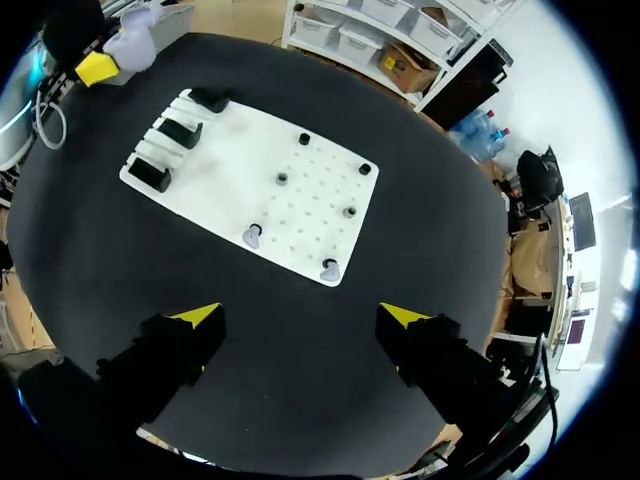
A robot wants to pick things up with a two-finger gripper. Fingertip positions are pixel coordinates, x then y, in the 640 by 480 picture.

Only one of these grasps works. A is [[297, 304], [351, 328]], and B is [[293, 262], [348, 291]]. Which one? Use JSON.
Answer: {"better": "B", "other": "misses"}

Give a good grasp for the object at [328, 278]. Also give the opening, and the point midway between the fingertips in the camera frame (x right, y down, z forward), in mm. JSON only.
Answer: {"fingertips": [[318, 256], [330, 287]], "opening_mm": 33, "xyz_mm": [16, 38, 205]}

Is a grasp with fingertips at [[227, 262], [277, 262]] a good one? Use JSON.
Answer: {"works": false, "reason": "slips"}

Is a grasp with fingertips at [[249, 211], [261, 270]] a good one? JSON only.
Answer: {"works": true}

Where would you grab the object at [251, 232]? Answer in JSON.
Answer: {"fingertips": [[233, 240], [270, 240]]}

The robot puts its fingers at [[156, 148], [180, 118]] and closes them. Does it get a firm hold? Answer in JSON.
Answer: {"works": true}

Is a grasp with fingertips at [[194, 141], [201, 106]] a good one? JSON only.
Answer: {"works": false, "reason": "finger_hits_object"}

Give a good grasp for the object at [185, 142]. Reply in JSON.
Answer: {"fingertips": [[172, 151], [193, 125]]}

